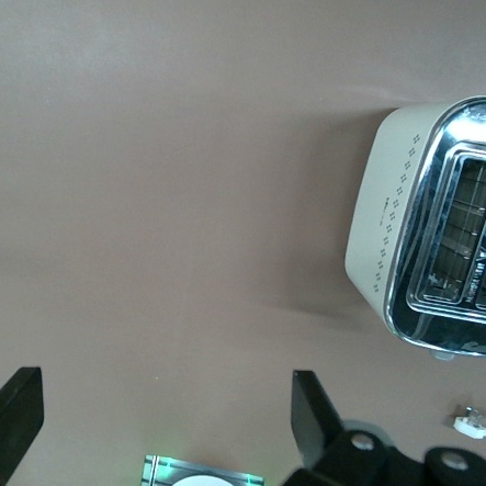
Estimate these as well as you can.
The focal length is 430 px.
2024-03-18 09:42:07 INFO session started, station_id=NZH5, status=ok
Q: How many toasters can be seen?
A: Just one
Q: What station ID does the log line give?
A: The station ID is NZH5.
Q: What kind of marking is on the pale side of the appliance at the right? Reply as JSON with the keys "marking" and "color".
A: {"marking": "a row of small dotted clusters", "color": "dark"}
Q: Give the fingertip-relative position of the toaster at 461,228, gripper frame. [centimeters] Round it. Leave out the unit. Count right and up and forward as positive.
A: [28, 3, 26]
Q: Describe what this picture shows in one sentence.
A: A white toaster with a shiny metal top sits on a plain beige-grey surface, with black gripper fingers and a partly visible teal object along the bottom edge.
